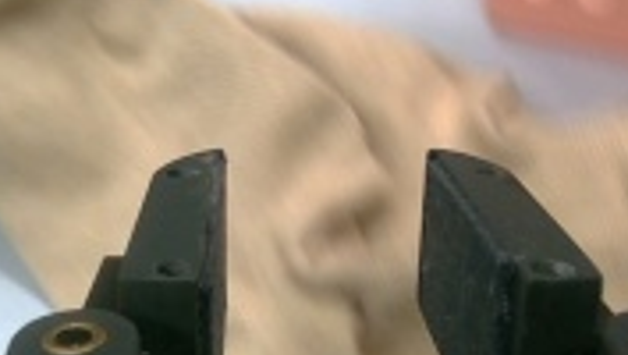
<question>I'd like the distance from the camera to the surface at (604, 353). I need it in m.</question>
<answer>About 0.073 meters.</answer>
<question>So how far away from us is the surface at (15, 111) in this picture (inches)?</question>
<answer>I'd estimate 7.0 inches.</answer>
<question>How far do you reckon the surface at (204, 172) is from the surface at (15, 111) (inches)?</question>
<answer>Straight line: 3.9 inches.</answer>
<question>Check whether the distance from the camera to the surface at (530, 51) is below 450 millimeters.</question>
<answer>Yes.</answer>
